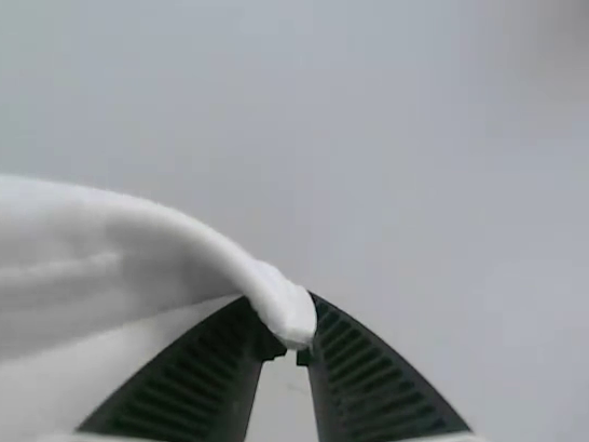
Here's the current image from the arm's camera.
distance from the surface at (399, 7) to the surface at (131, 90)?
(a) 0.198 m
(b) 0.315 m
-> a
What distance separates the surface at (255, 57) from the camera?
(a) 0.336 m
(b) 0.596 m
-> a
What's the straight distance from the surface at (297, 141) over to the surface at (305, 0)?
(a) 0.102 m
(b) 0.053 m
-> a
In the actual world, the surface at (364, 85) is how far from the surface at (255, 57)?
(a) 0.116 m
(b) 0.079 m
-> b
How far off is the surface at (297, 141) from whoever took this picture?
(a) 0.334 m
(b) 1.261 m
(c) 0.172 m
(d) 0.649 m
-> a
